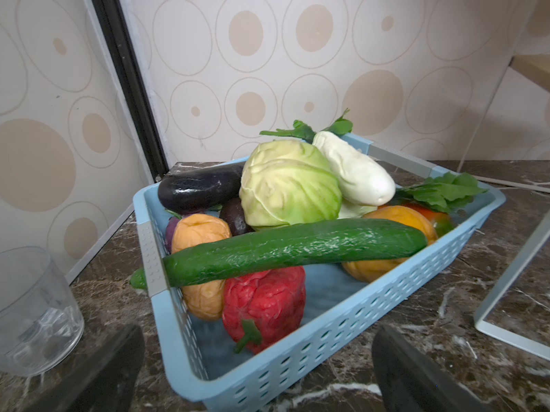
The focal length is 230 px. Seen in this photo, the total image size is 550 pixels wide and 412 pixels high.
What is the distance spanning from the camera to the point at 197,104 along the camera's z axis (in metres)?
0.444

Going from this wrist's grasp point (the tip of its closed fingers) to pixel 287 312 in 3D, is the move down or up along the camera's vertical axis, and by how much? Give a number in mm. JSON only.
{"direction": "down", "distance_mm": 20}

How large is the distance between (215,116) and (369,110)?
0.964ft

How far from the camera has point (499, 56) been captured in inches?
15.50

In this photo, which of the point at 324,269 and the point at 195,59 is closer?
the point at 324,269

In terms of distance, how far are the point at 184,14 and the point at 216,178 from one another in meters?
0.307

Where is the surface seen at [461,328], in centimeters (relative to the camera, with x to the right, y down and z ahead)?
(15.9, 9.9, 21.1)

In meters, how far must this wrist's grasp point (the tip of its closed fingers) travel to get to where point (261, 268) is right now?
0.069

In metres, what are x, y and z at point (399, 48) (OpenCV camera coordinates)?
(0.200, -0.240, 0.391)

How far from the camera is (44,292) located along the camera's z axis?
0.161m

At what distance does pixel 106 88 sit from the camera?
1.221 ft

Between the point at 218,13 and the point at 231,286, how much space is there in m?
0.405

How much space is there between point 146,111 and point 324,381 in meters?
0.493

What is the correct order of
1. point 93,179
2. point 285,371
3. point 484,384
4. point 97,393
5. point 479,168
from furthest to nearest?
1. point 479,168
2. point 93,179
3. point 484,384
4. point 285,371
5. point 97,393

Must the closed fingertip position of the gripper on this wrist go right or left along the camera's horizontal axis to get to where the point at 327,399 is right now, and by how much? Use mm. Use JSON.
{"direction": "right", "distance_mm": 46}

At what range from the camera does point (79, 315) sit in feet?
0.662

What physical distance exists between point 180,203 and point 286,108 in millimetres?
299

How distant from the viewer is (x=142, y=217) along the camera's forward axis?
0.199 m

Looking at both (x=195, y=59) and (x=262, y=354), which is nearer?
(x=262, y=354)

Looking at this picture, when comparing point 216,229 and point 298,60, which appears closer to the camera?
point 216,229

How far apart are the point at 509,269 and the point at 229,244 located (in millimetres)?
204

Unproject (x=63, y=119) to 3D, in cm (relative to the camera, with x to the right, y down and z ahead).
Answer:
(-29.4, -11.2, 29.6)

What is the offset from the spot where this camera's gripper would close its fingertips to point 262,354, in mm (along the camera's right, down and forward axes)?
(2, 16, 18)

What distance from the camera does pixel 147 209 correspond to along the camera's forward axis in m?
0.210

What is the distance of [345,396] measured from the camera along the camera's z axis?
0.170m

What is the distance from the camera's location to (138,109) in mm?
422

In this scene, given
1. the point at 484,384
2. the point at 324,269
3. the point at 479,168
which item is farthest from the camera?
the point at 479,168
